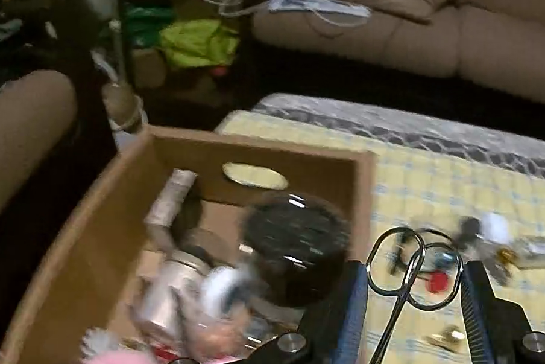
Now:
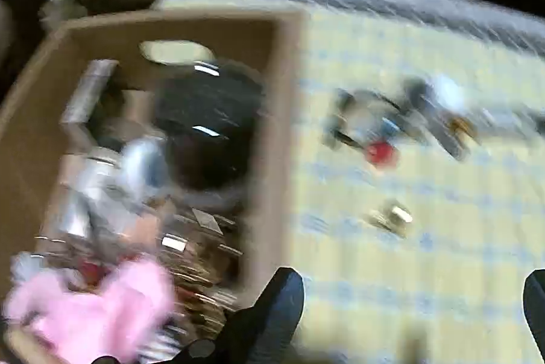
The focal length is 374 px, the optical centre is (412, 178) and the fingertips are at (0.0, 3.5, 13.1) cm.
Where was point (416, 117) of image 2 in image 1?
[468, 250]
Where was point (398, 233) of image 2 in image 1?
[452, 350]
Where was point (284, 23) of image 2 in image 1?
[357, 164]
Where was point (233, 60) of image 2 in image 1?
[315, 195]
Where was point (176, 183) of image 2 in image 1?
[260, 297]
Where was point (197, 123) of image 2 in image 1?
[287, 253]
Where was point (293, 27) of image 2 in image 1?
[364, 168]
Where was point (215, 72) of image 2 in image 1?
[301, 205]
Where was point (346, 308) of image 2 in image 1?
out of view
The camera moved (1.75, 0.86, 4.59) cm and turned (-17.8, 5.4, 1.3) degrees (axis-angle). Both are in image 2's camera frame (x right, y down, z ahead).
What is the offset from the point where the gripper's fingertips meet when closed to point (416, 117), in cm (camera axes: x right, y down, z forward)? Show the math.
Match in image 1: (468, 250)
Lens distortion: too large to triangulate
Estimated depth ≈ 32.3 cm
Right of the camera = (x - centre x) * depth / focal length = (416 - 412) * 32.3 / 374 = 0.3 cm
Down from the camera = (y - centre y) * depth / focal length = (117 - 178) * 32.3 / 374 = -5.3 cm
Offset = (right, down, depth) - fingertips = (0.3, -5.3, 32.3) - (0.0, 3.5, 13.1) = (0.3, -8.8, 19.2) cm
If I closed now, would that point be between the fingertips? no
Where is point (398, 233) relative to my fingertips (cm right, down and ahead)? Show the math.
Match in image 1: (452, 350)
Lens distortion: too large to triangulate
Estimated depth ≈ 27.3 cm
Right of the camera = (x - centre x) * depth / focal length = (398 - 412) * 27.3 / 374 = -1.0 cm
Down from the camera = (y - centre y) * depth / focal length = (233 - 178) * 27.3 / 374 = 4.0 cm
Offset = (right, down, depth) - fingertips = (-1.0, 4.0, 27.3) - (0.0, 3.5, 13.1) = (-1.0, 0.5, 14.2) cm
If I closed now, would that point be between the fingertips? no
